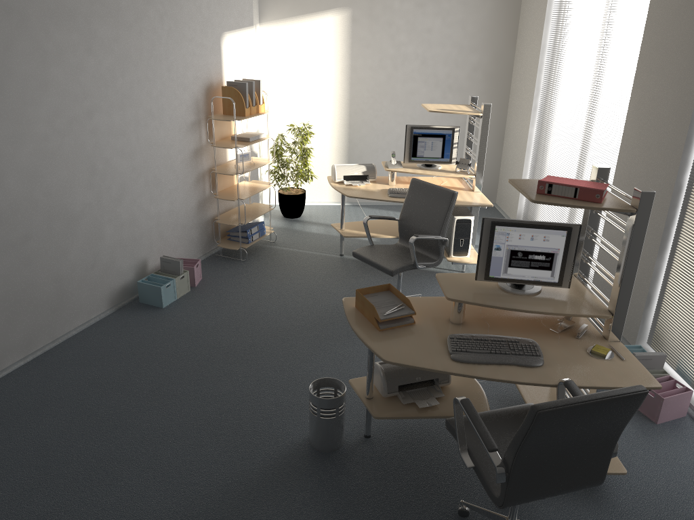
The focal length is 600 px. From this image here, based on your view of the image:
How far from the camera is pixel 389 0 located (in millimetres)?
6802

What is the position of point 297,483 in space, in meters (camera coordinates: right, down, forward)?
(-0.26, 1.19, 3.20)

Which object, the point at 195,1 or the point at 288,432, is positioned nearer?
the point at 288,432

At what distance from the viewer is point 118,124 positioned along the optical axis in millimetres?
4630

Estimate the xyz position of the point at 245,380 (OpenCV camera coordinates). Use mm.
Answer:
(-685, 814, 4066)

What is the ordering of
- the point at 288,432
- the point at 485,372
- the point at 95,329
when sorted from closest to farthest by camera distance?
the point at 485,372, the point at 288,432, the point at 95,329

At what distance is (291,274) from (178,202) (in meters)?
1.22

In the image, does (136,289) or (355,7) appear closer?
(136,289)

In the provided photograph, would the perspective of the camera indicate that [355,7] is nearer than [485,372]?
No

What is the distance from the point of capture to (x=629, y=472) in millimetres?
3341

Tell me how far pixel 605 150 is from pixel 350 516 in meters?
3.77

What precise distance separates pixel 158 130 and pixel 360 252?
6.56ft

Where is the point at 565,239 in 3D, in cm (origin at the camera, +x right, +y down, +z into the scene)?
(117, -11, 323)

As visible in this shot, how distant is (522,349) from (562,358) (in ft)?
0.67

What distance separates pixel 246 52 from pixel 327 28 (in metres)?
1.28

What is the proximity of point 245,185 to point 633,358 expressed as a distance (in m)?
4.14

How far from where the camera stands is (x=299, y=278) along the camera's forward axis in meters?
5.59

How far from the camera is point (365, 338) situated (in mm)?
3178

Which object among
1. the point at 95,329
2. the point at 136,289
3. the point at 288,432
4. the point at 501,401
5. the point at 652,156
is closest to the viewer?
the point at 288,432

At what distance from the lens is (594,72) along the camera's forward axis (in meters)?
5.31

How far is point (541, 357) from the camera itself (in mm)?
3024

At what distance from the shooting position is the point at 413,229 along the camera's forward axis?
4929mm

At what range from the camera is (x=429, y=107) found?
576cm
